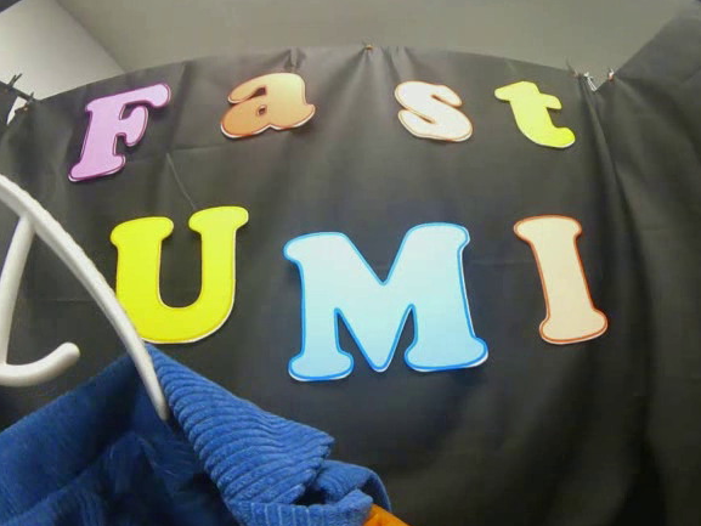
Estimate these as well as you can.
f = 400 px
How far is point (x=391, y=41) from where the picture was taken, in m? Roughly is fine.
1.99 m
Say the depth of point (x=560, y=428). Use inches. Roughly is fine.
25 in
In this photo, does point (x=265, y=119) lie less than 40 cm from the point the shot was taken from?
No
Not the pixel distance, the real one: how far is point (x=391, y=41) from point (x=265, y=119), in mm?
1692 mm
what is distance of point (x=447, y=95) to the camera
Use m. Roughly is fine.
0.88 m
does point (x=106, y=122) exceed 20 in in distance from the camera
Yes
